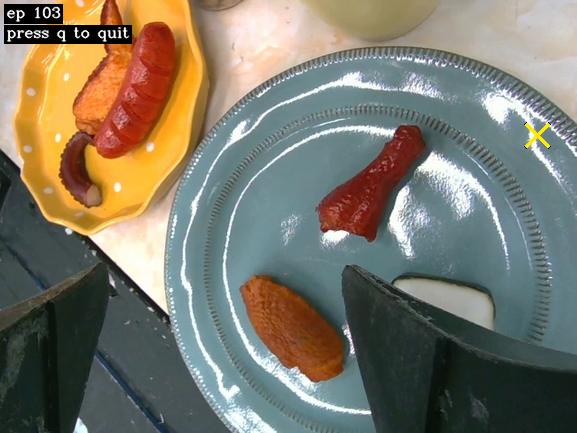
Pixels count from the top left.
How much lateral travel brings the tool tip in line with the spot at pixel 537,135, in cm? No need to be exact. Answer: right 13
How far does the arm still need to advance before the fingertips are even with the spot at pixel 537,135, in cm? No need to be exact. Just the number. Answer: 4
